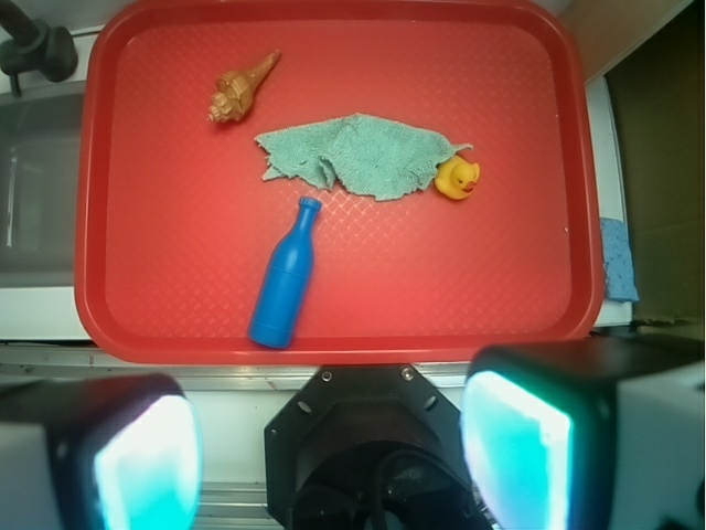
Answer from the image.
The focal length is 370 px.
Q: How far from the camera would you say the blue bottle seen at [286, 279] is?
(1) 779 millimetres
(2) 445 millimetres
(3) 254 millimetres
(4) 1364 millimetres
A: 3
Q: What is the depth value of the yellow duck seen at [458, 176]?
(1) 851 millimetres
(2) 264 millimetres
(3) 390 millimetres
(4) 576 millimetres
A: 2
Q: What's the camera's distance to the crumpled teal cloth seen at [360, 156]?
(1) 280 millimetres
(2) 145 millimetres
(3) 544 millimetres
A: 1
